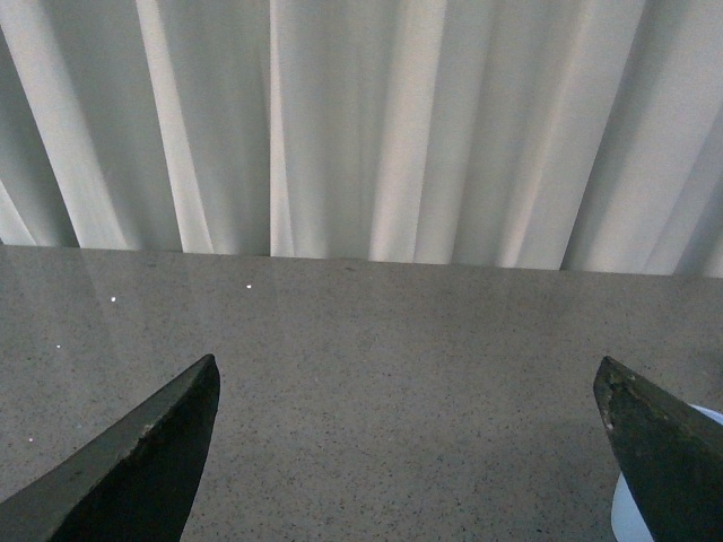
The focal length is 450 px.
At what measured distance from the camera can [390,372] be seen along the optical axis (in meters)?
0.476

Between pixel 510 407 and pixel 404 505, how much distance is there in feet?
0.497

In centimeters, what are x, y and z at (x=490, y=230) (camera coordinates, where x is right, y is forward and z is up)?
(19.2, 66.7, 6.9)

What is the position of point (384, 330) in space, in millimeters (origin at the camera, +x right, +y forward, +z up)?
(28, 538, -63)

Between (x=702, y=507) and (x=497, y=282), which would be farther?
(x=497, y=282)

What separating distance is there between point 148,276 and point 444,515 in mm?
499

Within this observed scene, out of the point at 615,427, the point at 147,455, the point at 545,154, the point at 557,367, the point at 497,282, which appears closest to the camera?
the point at 147,455

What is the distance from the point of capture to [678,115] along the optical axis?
530 millimetres

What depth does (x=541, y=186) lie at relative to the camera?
589 millimetres

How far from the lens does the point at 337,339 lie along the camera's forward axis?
521 mm

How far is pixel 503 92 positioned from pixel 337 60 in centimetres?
20.7

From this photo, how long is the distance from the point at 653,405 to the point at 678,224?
67.2cm

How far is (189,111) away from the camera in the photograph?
0.548 m

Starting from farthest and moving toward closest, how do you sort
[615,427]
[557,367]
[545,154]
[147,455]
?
[545,154], [557,367], [615,427], [147,455]

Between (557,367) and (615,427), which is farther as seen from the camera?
(557,367)

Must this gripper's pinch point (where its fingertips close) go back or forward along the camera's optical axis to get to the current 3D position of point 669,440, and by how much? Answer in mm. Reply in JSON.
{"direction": "back", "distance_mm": 24}

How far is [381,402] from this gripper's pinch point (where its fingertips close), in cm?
35.1

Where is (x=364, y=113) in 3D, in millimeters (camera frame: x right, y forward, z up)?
(4, 589, 214)

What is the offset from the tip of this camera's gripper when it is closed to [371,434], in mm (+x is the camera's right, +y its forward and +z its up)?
(0, 304, -120)

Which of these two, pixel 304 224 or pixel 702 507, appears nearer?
pixel 702 507

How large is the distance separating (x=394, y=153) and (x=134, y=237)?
1.360ft

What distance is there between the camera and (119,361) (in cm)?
47.7

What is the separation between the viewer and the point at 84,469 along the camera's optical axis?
0.214 feet

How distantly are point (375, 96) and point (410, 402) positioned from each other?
37.8cm

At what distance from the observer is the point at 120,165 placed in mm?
624

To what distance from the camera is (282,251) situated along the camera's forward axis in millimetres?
676

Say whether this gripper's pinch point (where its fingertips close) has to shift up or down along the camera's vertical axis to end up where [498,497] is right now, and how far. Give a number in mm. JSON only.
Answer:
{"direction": "down", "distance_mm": 153}
